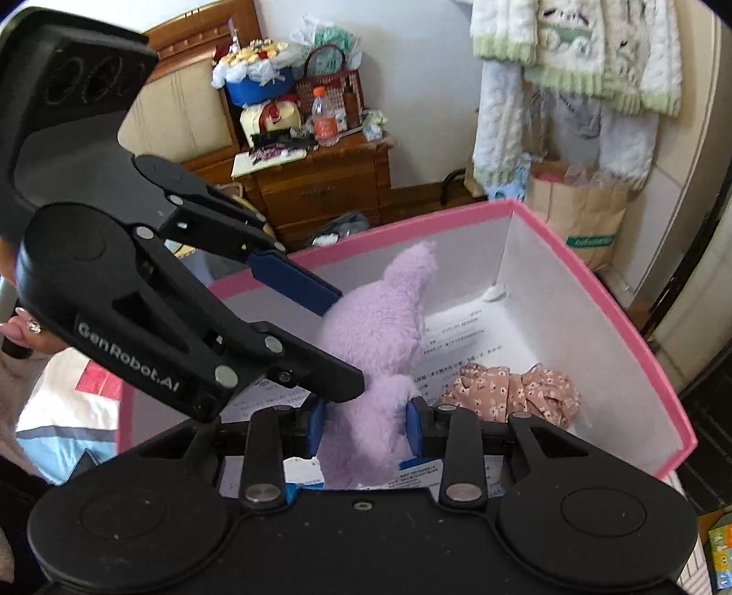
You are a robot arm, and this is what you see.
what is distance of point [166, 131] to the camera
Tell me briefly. The camera sees point [166, 131] at a depth of 83.0 cm.
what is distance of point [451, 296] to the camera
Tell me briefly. The camera sees point [451, 296] at a depth of 27.4 cm.
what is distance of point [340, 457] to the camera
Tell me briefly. The camera sees point [340, 457] at a depth of 13.8 cm.
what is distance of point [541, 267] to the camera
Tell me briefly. The camera sees point [541, 267] at a depth of 20.6 cm.
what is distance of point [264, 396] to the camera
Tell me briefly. The camera sees point [264, 396] at a depth of 25.6 cm.
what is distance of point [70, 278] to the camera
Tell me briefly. The camera sees point [70, 278] at a depth of 6.5 cm.
